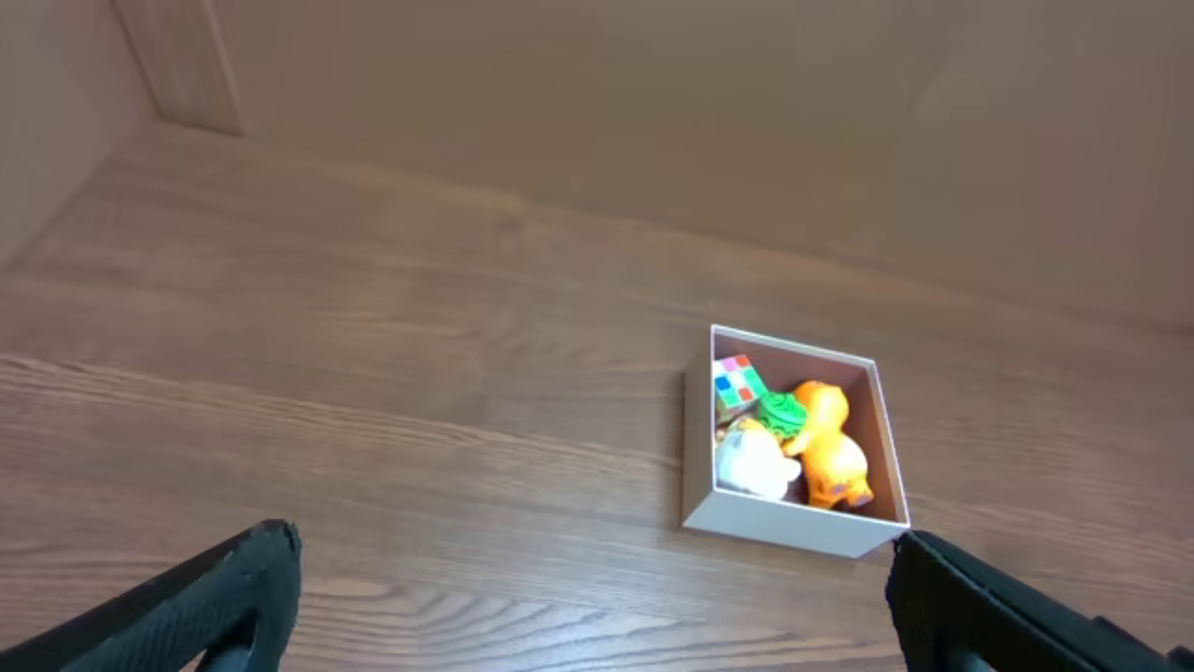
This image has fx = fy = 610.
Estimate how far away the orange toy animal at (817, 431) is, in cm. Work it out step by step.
True size: about 12.9 cm
Edges: (802, 385), (839, 499)
Size in pixels = sqrt((839 - 802)^2 + (499 - 385)^2) = 120 px
Distance = focal length * true size / size in pixels = 610 * 12.9 / 120 = 65.6 cm
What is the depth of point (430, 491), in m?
0.570
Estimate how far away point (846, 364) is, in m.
0.668
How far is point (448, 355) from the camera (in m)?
0.664
